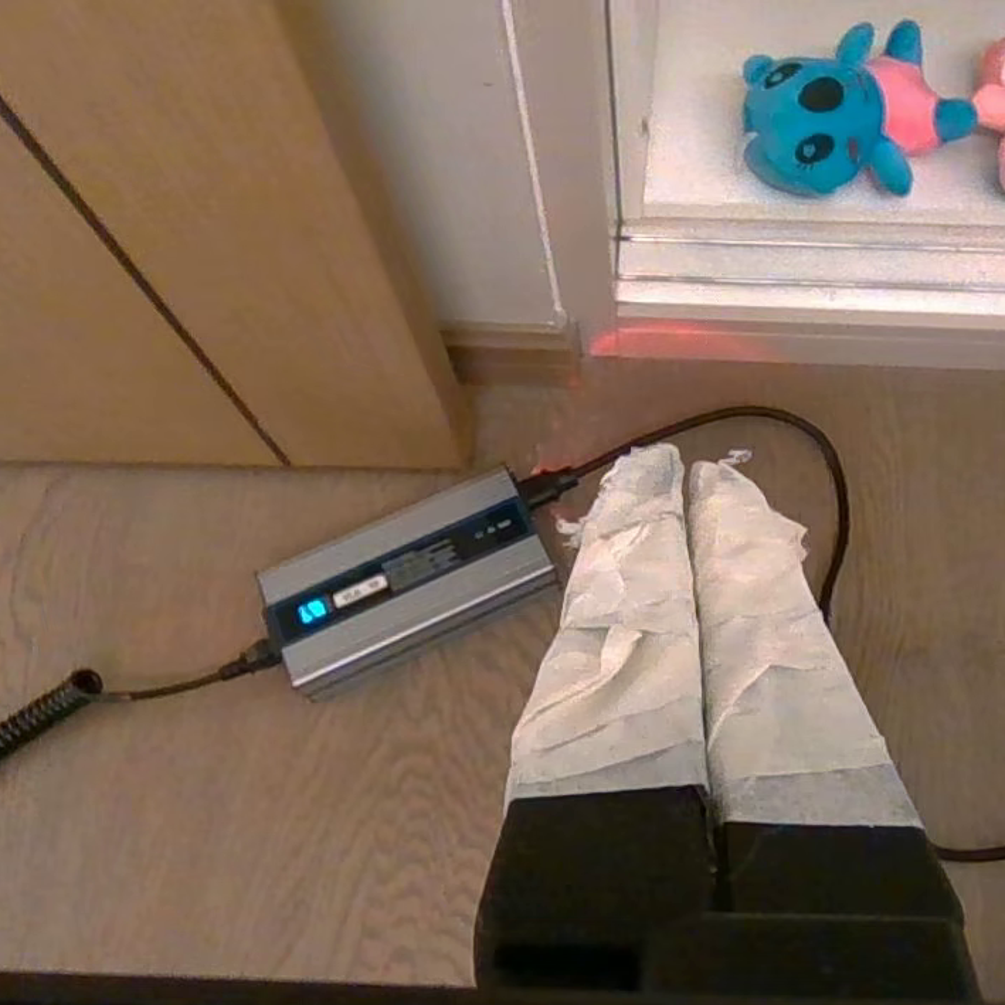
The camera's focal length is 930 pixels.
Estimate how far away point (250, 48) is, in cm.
43.0
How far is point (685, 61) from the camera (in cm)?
90.7
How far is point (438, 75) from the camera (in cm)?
59.0
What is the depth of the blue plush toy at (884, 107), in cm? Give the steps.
Actual size ≈ 19.6 cm
Endpoints: (744, 107), (973, 107)
Size in the image = 973 - 744 = 229 px
Distance = focal length · actual size / size in the image = 930 · 19.6 / 229 = 79.6 cm
